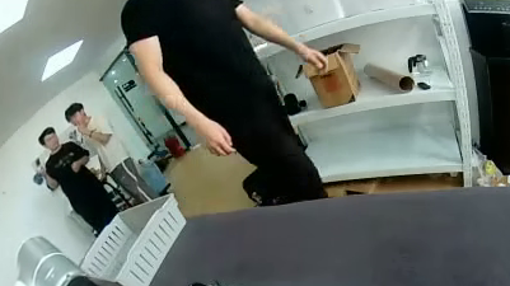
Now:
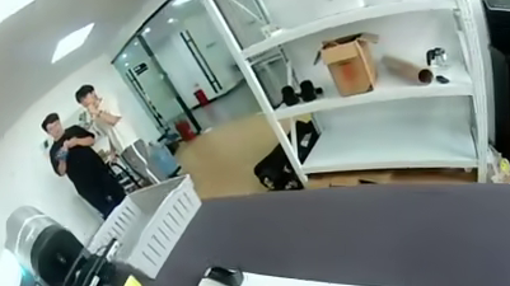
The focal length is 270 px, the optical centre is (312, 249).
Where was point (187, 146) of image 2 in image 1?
[177, 163]
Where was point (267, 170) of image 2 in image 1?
[255, 185]
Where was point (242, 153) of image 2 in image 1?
[231, 168]
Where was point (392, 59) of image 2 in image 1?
[373, 68]
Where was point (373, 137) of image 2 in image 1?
[358, 147]
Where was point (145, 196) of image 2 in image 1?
[134, 215]
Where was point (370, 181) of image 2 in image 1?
[356, 191]
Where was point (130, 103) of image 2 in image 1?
[119, 120]
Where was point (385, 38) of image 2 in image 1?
[366, 48]
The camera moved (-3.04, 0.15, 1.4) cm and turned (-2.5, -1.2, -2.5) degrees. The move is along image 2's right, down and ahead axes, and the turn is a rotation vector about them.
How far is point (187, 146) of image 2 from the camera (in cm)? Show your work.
Same point in image 1: (177, 163)
Lens distortion: too large to triangulate
Depth by eye ≈ 363.9 cm
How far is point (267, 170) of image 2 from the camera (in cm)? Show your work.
Same point in image 1: (255, 185)
Lens distortion: small
Corrected for the turn = (255, 185) rotated by (2.5, 1.2, 2.5) degrees = (263, 170)
Disparity in x = 263 - 267 = -4 px, too small to triangulate
Depth by eye ≈ 178.7 cm
